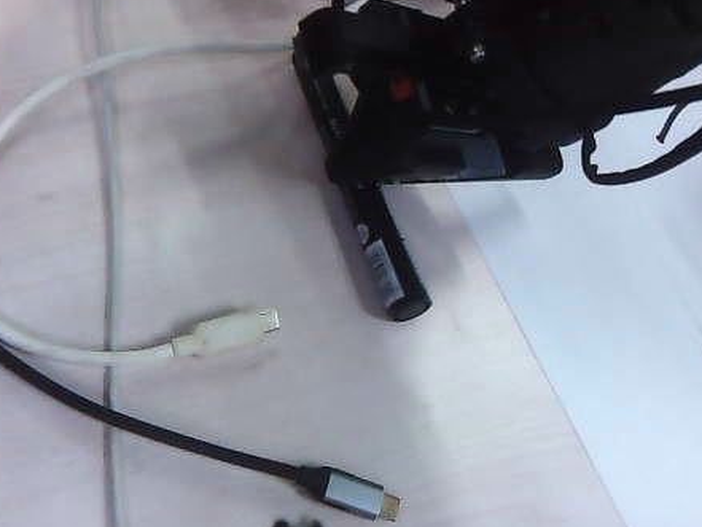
What is the distance between the marker at [386, 257] and the white paper sheet at [678, 400], measured point to point? Give it in centimetres.
=> 14.2 cm
Could you check which is nearer to the camera, the metal plug at [351, 495] or the white paper sheet at [678, 400]?
=> The metal plug
is the camera less than 10 cm away from the marker at [386, 257]
Return a boolean.
=> False
